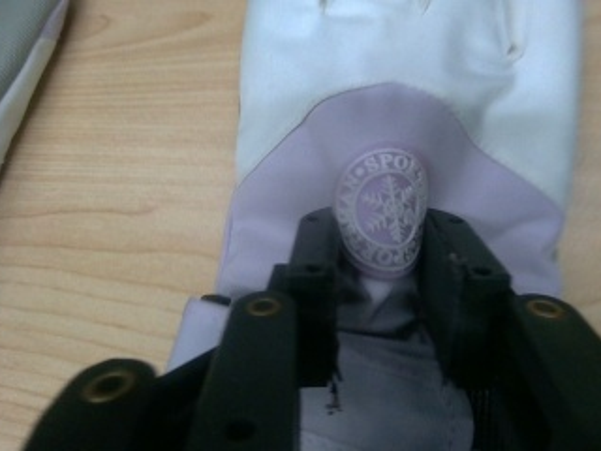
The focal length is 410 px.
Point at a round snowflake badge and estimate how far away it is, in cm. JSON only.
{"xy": [382, 186], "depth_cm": 9.3}
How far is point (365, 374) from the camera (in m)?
0.088
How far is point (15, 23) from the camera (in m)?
0.171
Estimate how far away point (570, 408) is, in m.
0.049
